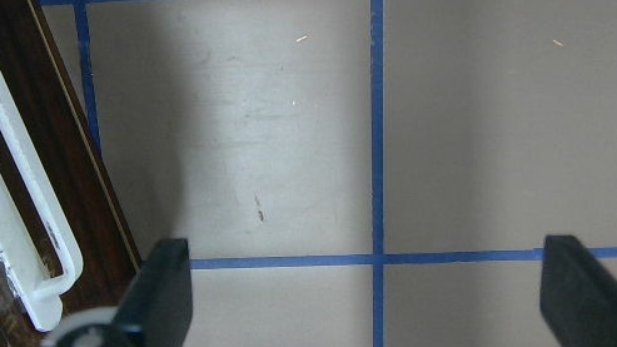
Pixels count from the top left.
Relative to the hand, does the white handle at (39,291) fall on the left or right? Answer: left
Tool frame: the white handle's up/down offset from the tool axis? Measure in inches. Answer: 4.1 down
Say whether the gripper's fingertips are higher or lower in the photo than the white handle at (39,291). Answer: higher
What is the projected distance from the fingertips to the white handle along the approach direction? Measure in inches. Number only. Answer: 6.2
